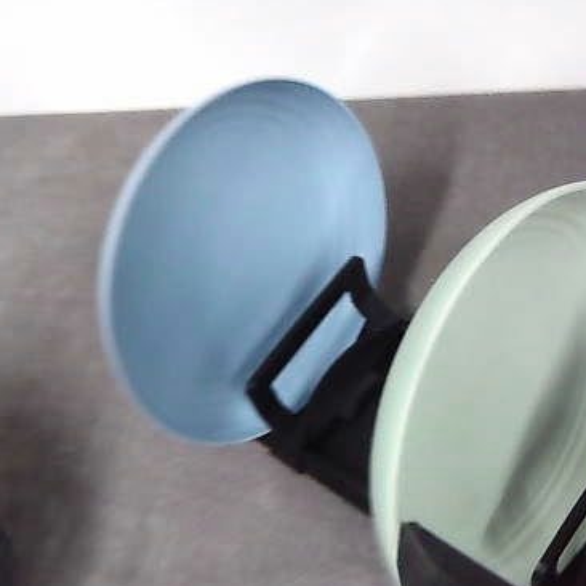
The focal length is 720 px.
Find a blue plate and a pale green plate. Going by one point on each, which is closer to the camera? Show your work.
Blue plate: pixel (253, 194), depth: about 40.6 cm
Pale green plate: pixel (529, 361), depth: about 34.0 cm
Depths: 34.0 < 40.6
Answer: pale green plate
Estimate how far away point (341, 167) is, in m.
0.420
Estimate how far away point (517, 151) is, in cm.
52.0
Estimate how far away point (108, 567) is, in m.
0.457
